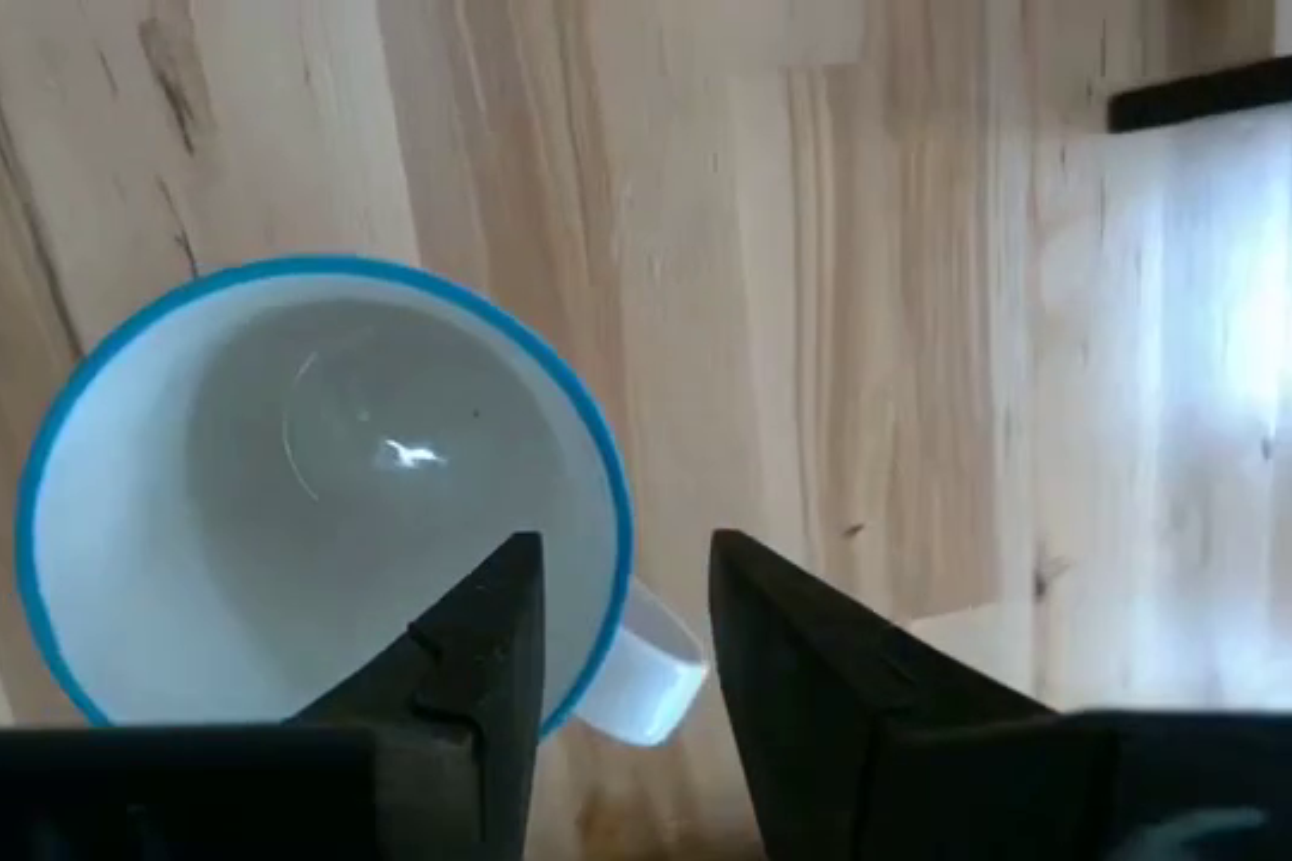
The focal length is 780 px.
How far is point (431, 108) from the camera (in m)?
0.200
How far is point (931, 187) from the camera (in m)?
0.223
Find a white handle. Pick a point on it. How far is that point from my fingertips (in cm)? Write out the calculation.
Where the fingertips would meet: at (638, 565), depth ~ 10.9 cm
White handle: at (647, 685), depth ~ 13.4 cm
Forward = object depth - fingertip depth = 13.4 - 10.9 = 2.5 cm
Right of the fingertips ~ 0.4 cm
Down from the fingertips ~ 2.5 cm
Distance = sqrt(forward**2 + right**2 + down**2) = sqrt(2.5**2 + 0.4**2 + 2.5**2) = 3.6 cm
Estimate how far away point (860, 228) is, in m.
0.222
